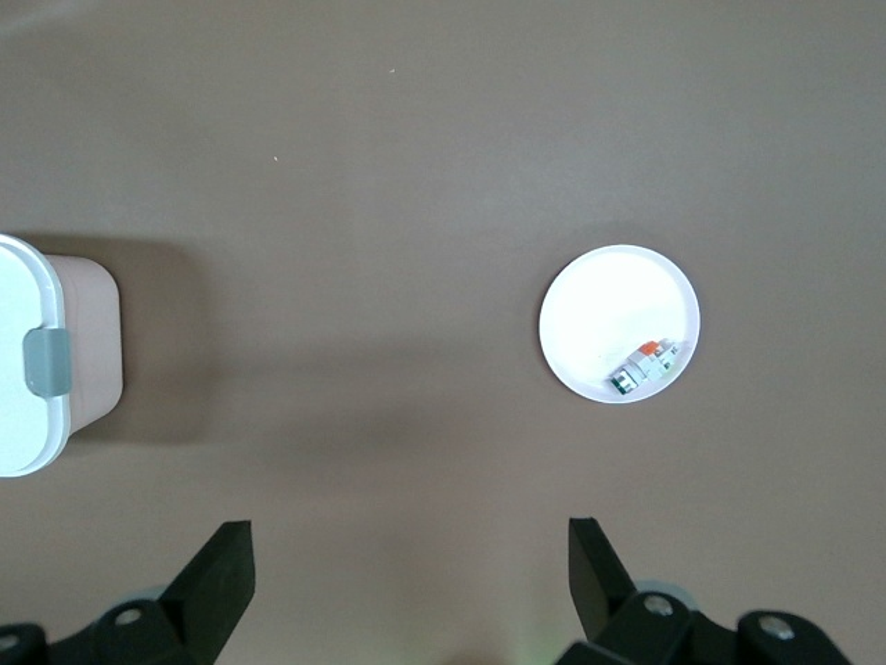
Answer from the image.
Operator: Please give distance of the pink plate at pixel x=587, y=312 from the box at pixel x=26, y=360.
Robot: 576 millimetres.
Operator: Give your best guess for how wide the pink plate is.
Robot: 186 millimetres.
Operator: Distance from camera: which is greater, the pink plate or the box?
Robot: The pink plate.
